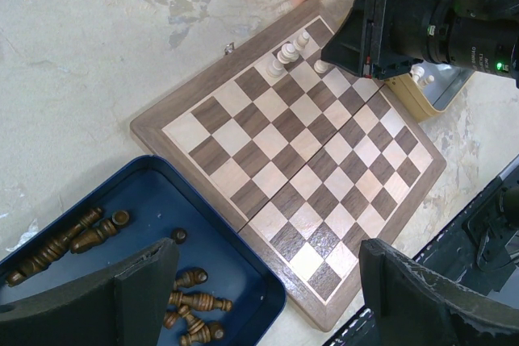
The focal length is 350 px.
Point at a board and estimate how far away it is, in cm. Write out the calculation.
Position in the image: (299, 150)
Edges: (219, 61), (391, 241)
Span in the image = sqrt((391 - 219)^2 + (241 - 61)^2) = 249 px
Actual span ≈ 28.2 cm
Depth = focal length * actual span / span in the image = 350 * 28.2 / 249 = 39.6 cm
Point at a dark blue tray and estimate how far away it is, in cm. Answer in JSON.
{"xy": [146, 189], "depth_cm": 33.0}
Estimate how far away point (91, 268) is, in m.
0.30
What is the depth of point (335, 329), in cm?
39.1
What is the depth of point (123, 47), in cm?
35.1
